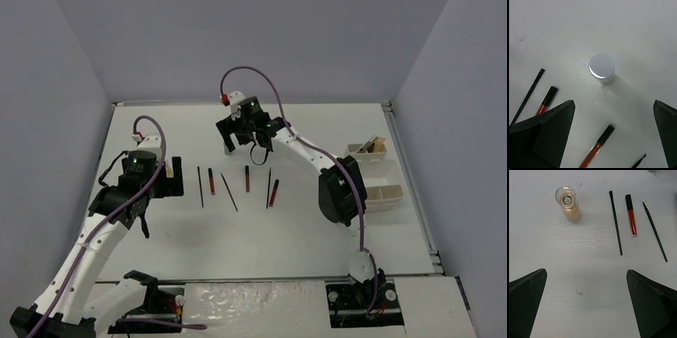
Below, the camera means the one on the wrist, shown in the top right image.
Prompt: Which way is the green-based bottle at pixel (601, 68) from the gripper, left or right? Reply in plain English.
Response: To center on the green-based bottle at pixel (601, 68), the arm must translate left.

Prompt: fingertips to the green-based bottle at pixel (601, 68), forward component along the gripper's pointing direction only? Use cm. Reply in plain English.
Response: The approach depth from the fingertips to the green-based bottle at pixel (601, 68) is about 3.3 cm.

